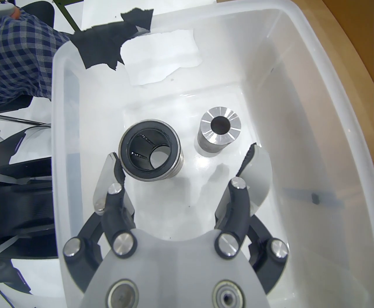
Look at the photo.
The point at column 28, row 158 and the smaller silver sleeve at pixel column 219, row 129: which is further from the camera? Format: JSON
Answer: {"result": "point at column 28, row 158"}
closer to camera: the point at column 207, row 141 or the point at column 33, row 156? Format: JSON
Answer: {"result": "point at column 207, row 141"}
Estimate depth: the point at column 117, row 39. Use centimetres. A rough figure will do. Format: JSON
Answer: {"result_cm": 11}
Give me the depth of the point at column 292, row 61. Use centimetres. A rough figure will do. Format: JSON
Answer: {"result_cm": 10}
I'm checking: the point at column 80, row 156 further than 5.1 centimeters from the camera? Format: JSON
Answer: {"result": true}
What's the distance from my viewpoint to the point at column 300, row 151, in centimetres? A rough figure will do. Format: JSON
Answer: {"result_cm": 11}
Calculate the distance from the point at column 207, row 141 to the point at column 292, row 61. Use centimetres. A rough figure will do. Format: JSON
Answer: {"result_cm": 10}
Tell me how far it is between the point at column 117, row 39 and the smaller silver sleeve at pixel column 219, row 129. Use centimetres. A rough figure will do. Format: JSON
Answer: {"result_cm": 11}
